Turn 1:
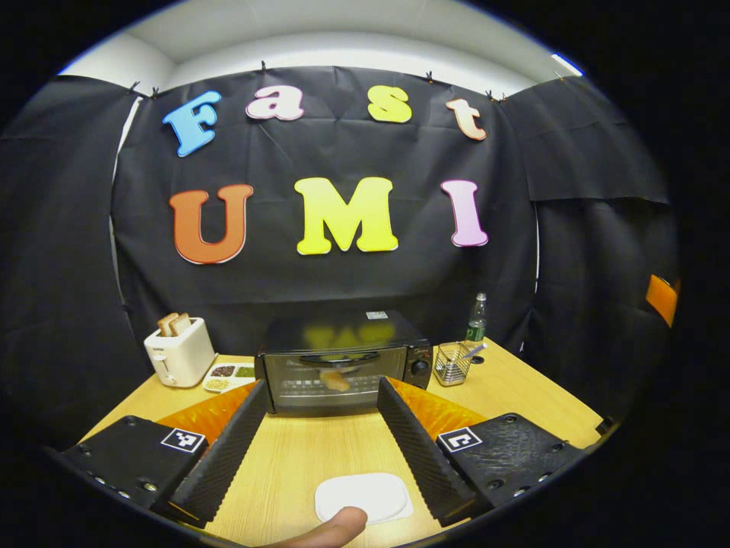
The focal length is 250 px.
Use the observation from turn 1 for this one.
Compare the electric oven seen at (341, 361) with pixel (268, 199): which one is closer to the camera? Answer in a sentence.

Pretty sure it's the electric oven seen at (341, 361).

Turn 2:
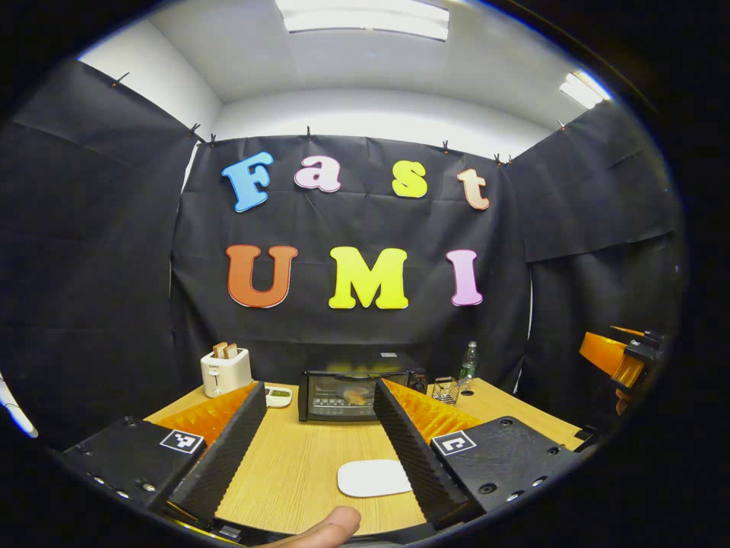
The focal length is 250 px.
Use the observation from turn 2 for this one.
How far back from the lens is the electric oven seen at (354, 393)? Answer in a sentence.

It's about 554 millimeters away.

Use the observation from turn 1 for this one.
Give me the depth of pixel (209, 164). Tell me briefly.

Around 639 millimeters.

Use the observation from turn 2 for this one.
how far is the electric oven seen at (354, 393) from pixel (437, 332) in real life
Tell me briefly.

Looks like 579 millimeters.

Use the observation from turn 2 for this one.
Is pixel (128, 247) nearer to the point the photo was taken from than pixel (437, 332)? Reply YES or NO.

YES

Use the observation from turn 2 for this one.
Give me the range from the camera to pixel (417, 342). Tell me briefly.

Close to 1005 millimeters.

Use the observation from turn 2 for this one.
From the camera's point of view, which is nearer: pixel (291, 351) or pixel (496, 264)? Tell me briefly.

Going with pixel (291, 351).

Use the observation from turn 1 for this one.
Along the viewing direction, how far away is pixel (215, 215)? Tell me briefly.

About 675 millimeters.

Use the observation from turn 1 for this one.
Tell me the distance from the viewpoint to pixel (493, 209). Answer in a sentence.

It's 856 millimeters away.

